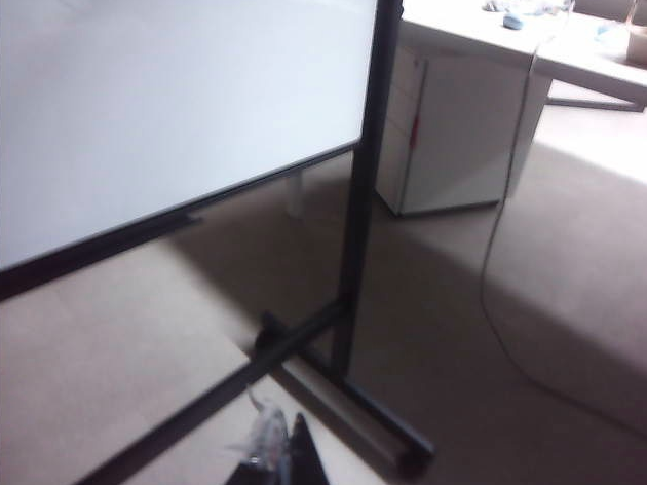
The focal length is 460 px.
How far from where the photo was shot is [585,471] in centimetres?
99.1

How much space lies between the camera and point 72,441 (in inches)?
39.87

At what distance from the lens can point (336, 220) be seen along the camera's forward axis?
1795 mm

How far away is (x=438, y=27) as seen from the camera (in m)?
1.090

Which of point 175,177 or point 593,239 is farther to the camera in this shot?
point 593,239

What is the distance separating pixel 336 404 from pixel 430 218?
37.51 inches

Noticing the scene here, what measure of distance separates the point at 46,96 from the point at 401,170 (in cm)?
141.9

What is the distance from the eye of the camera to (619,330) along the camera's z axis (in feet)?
4.457

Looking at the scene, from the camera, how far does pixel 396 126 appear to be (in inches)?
65.14

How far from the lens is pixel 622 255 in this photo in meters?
1.683

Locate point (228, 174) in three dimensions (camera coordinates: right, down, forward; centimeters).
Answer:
(-11.1, -8.0, 54.6)

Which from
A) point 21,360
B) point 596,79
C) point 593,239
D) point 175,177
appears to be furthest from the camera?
point 593,239

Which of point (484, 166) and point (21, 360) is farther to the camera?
point (484, 166)

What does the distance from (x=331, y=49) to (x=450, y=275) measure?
1.094 meters

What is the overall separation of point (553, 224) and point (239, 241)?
3.981 feet

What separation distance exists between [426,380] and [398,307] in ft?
0.886

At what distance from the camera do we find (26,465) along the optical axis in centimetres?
96.2

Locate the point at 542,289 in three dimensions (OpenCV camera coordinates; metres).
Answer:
(0.708, 0.151, 1.500)

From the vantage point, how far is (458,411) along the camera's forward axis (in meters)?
1.100

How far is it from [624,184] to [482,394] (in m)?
1.570

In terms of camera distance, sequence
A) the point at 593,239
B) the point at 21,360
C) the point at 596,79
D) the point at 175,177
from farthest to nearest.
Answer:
the point at 593,239 → the point at 21,360 → the point at 596,79 → the point at 175,177

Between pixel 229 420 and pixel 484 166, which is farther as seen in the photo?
pixel 484 166

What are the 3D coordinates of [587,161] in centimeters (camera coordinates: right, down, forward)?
(132.8, -40.5, 233.5)
